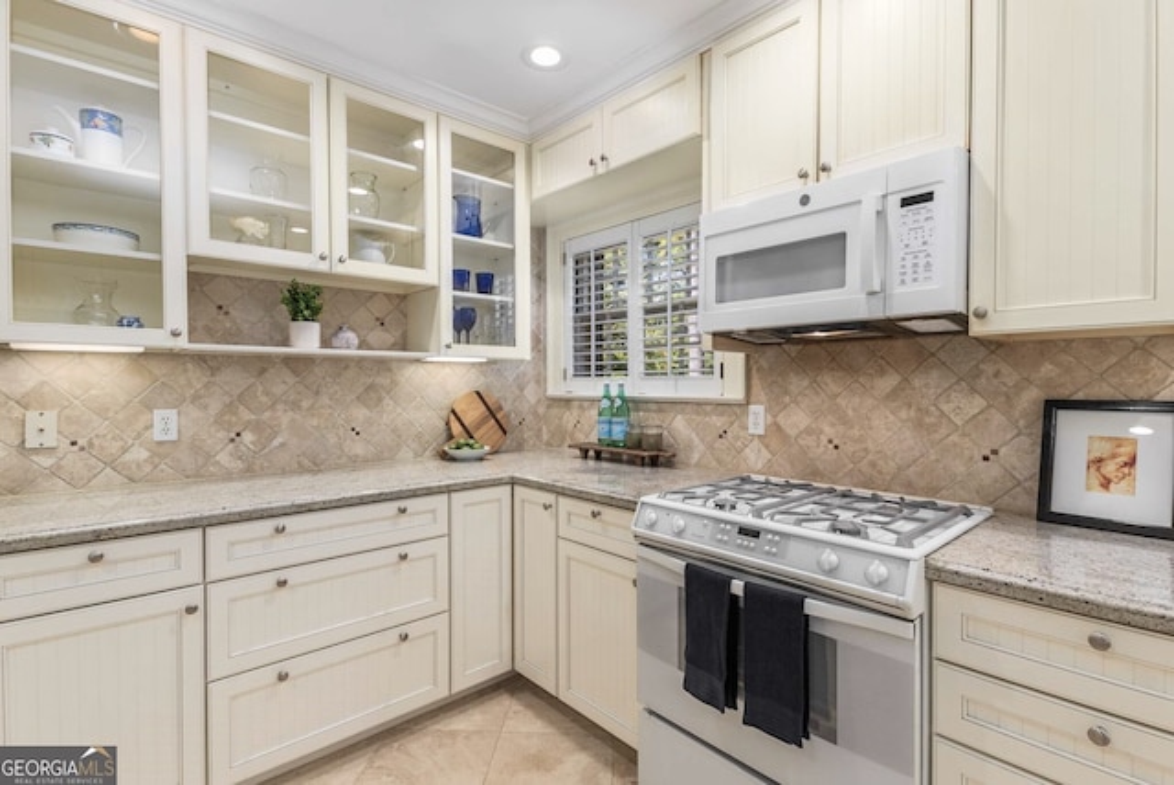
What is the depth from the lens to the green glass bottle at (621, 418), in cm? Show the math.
Opposite edges: (622, 383), (619, 446)
True size across the line of sight ≈ 29.6 cm
Size in pixels = √((622 − 619)² + (446 − 383)²) = 63 px
Focal length ≈ 570 px
Depth = focal length × true size / size in pixels = 570 × 29.6 / 63 = 267.8 cm
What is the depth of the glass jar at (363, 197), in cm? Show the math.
Opposite edges: (363, 171), (363, 217)
True size across the line of sight ≈ 18.9 cm
Size in pixels = 217 − 171 = 46 px
Depth = focal length × true size / size in pixels = 570 × 18.9 / 46 = 234.2 cm
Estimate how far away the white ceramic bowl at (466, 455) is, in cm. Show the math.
Opposite edges: (443, 453), (489, 451)
True size across the line of sight ≈ 21.6 cm
Size in pixels = √((489 − 443)² + (453 − 451)²) = 46 px
Depth = focal length × true size / size in pixels = 570 × 21.6 / 46 = 267.7 cm
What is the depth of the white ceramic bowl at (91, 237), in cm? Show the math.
Opposite edges: (52, 230), (140, 241)
True size across the line of sight ≈ 28.3 cm
Size in pixels = √((140 − 52)² + (241 − 230)²) = 89 px
Depth = focal length × true size / size in pixels = 570 × 28.3 / 89 = 181.2 cm
